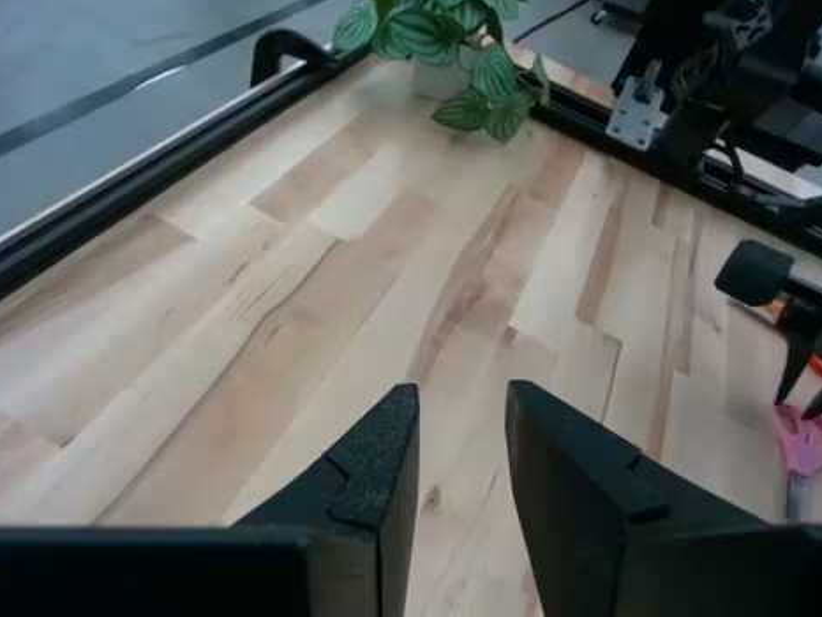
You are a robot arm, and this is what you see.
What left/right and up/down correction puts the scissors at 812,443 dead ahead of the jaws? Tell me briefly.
It needs 29.0 cm right and 18.6 cm down.

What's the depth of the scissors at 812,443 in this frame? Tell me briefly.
Roughly 42.4 cm from the viewpoint.

